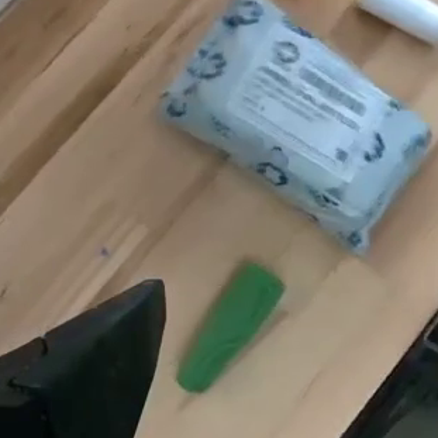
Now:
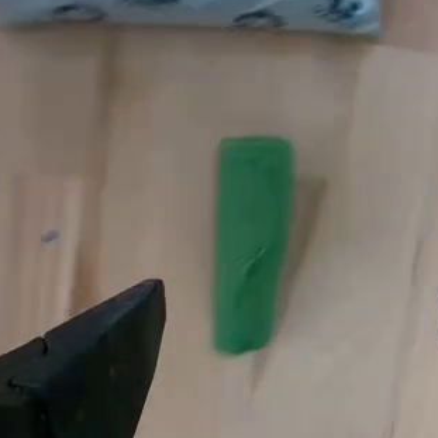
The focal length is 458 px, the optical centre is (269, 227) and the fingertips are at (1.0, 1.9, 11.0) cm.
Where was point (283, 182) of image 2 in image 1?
[268, 302]
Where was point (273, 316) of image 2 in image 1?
[215, 377]
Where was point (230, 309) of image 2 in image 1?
[199, 362]
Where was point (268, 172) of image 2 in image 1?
[261, 290]
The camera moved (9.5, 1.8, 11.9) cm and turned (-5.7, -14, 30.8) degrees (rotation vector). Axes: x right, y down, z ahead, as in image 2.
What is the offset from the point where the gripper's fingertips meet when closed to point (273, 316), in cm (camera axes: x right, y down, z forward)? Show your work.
Same point in image 1: (215, 377)
Lens distortion: small
Corrected for the turn = (215, 377) rotated by (5.7, 14, -30.8) degrees = (394, 309)
Disparity in x = 394 − 273 = 121 px
Pixels from centre = 394 − 269 = 125 px
Depth = (focal length × move right − pixels from centre × move ahead) ÷ disparity = (458 × 9.5 − 125 × 11.9) ÷ 121 = (4351 − 1487.5) ÷ 121 = 2863.5 ÷ 121 = 23.7 cm
Right of the camera = (x − centre x) × depth ÷ focal length = (273 − 269) × 23.7 ÷ 458 = 0.2 cm
Down from the camera = (y − centre y) × depth ÷ focal length = (316 − 227) × 23.7 ÷ 458 = 4.6 cm
Offset = (right, down, depth) − fingertips = (0.2, 4.6, 23.7) − (1.0, 1.9, 11.0) = (-0.8, 2.7, 12.7) cm
Between the fingers? no
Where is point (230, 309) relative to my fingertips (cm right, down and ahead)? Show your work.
Same point in image 1: (199, 362)
Lens distortion: small
Corrected for the turn = (199, 362) rotated by (5.7, 14, -30.8) degrees = (373, 304)
Disparity in x = 373 − 230 = 143 px
Pixels from centre = 373 − 269 = 104 px
Depth = (focal length × move right − pixels from centre × move ahead) ÷ disparity = (458 × 9.5 − 104 × 11.9) ÷ 143 = (4351 − 1237.6) ÷ 143 = 3113.4 ÷ 143 = 21.8 cm
Right of the camera = (x − centre x) × depth ÷ focal length = (230 − 269) × 21.8 ÷ 458 = -1.9 cm
Down from the camera = (y − centre y) × depth ÷ focal length = (309 − 227) × 21.8 ÷ 458 = 3.9 cm
Offset = (right, down, depth) − fingertips = (-1.9, 3.9, 21.8) − (1.0, 1.9, 11.0) = (-2.9, 2.0, 10.8) cm
Between the fingers? no
